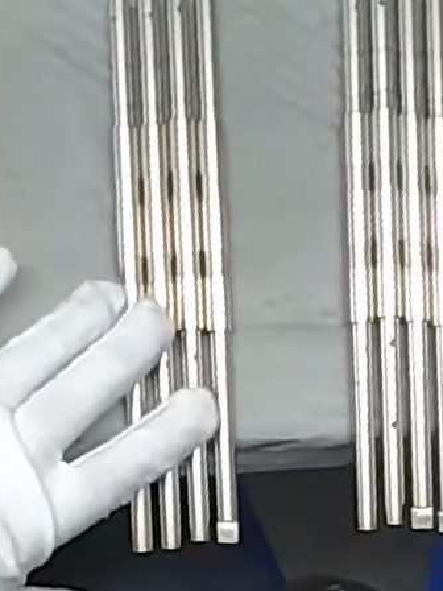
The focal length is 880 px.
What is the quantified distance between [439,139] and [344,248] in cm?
5.2

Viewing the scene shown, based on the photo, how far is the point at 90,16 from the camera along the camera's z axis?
324 mm

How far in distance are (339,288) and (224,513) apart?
9.0 cm

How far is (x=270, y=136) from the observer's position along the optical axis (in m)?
0.33

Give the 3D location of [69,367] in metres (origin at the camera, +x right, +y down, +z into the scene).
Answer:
(-0.049, 0.023, 0.284)

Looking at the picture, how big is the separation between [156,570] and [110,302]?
177 mm

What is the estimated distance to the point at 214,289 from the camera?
308mm

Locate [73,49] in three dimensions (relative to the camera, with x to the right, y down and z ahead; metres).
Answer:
(-0.052, -0.085, 0.321)

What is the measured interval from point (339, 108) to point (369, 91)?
0.01 meters

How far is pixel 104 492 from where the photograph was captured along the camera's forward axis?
274mm

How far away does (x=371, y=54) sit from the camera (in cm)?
32.8

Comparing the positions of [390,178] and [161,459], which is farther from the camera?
[390,178]

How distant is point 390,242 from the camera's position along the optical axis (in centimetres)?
31.8

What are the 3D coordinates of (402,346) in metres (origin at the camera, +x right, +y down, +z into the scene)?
(0.064, 0.018, 0.312)

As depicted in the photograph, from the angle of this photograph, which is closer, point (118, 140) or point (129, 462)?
point (129, 462)

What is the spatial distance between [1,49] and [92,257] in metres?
0.08

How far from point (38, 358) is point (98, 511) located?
0.05 metres

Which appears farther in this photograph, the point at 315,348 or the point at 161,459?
the point at 315,348

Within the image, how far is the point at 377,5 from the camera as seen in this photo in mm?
330

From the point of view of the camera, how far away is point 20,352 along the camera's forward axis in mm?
279

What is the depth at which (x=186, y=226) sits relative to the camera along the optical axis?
311mm
